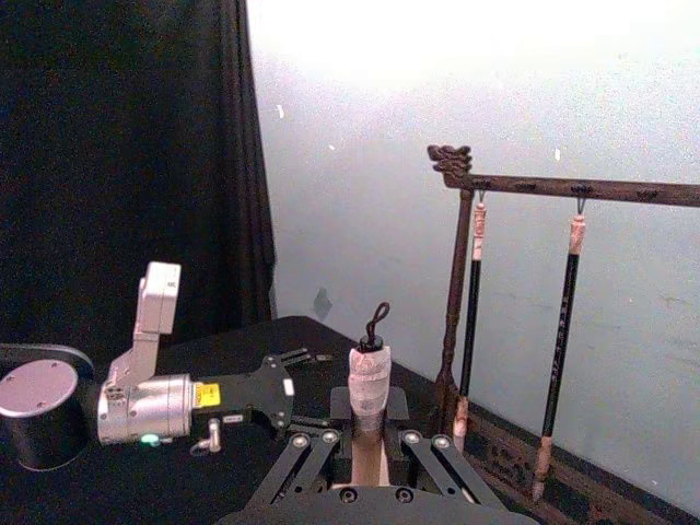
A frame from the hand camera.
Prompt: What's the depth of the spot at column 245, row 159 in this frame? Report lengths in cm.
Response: About 100.1 centimeters.

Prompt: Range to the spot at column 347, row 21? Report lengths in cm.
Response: Depth: 72.6 centimeters.

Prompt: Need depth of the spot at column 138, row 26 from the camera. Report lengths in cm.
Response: Depth: 84.0 centimeters.

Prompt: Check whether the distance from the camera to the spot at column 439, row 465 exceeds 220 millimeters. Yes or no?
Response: no

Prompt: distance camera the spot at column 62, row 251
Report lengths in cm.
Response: About 82.0 centimeters from the camera.

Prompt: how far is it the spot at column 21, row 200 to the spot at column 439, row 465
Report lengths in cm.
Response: Best guess: 90.8 centimeters.

